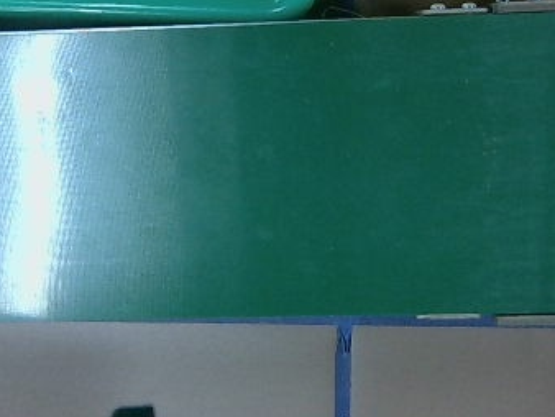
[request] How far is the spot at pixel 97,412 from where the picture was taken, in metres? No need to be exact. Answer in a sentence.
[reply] The range from the camera to the spot at pixel 97,412 is 0.50 m.
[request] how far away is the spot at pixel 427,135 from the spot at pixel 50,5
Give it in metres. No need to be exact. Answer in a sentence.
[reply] The real-world distance between the spot at pixel 50,5 and the spot at pixel 427,135 is approximately 0.22 m.
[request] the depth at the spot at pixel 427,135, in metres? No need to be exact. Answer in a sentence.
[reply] The camera is separated from the spot at pixel 427,135 by 0.37 m.
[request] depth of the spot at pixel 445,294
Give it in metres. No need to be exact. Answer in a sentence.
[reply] From the viewpoint of this photo, the spot at pixel 445,294 is 0.38 m away.
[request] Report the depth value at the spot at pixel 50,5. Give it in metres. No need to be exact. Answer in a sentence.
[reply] Along the camera's viewing axis, the spot at pixel 50,5 is 0.41 m out.
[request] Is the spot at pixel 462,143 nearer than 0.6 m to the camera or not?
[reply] yes
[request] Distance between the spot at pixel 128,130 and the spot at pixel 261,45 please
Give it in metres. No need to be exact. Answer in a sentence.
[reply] Between the spot at pixel 128,130 and the spot at pixel 261,45, the distance is 0.08 m.
